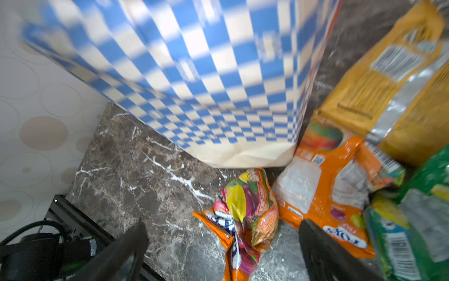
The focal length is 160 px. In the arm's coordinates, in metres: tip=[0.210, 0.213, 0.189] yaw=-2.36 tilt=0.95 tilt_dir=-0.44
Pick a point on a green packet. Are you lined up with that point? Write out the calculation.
Green packet: pixel (407, 233)
Spot straight below the gripper: (267, 220)
Gap right in the picture ≈ 0.129 m
Gap up in the picture ≈ -0.007 m
Picture right, in the arm's axes = (cos(yaw), sin(yaw)) = (cos(-2.36), sin(-2.36)) = (-0.710, -0.704)
Picture up, in the arm's axes = (-sin(yaw), cos(yaw)) = (0.704, -0.710)
Move = gap right × picture right + gap up × picture up = 0.129 × (-0.710, -0.704) + (-0.007) × (0.704, -0.710) = (-0.097, -0.086) m
New position = tip + move = (0.210, 0.213) + (-0.097, -0.086) = (0.113, 0.127) m
Length of the move = √((-0.097)² + (-0.086)²) = 0.130 m
Lined up (within 0.02 m)? 0.130 ≥ 0.02, so no
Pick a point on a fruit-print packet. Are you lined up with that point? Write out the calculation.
Fruit-print packet: pixel (242, 218)
Spot straight below the gripper: (267, 220)
Gap right in the picture ≈ -0.030 m
Gap up in the picture ≈ 0.003 m
Picture right, in the arm's axes = (cos(yaw), sin(yaw)) = (cos(-2.36), sin(-2.36)) = (-0.710, -0.704)
Picture up, in the arm's axes = (-sin(yaw), cos(yaw)) = (0.704, -0.710)
Move = gap right × picture right + gap up × picture up = -0.030 × (-0.710, -0.704) + 0.003 × (0.704, -0.710) = (0.023, 0.019) m
New position = tip + move = (0.210, 0.213) + (0.023, 0.019) = (0.233, 0.232) m
Length of the move = √(0.023² + 0.019²) = 0.030 m
Lined up (within 0.02 m)? 0.030 ≥ 0.02, so no
